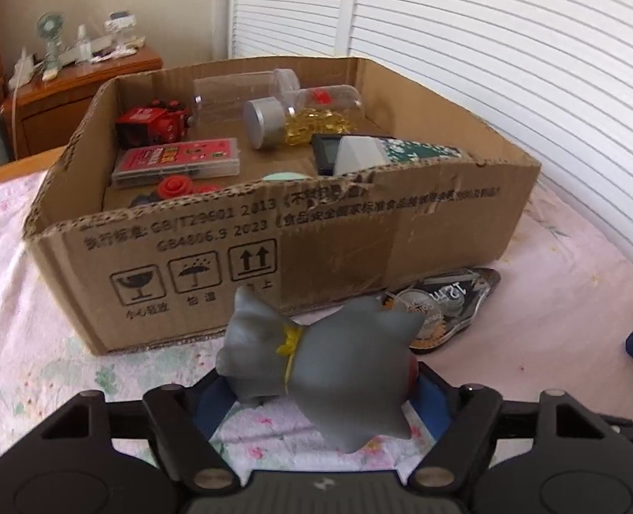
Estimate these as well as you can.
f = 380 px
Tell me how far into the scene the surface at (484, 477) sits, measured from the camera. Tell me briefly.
About 5.4 cm from the camera.
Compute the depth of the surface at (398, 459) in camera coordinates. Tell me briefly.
Around 13.4 cm.
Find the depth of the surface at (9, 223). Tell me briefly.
About 22.4 cm from the camera.
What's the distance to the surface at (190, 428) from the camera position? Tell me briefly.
Close to 7.5 cm.
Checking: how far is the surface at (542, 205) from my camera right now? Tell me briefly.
Depth: 28.8 cm.
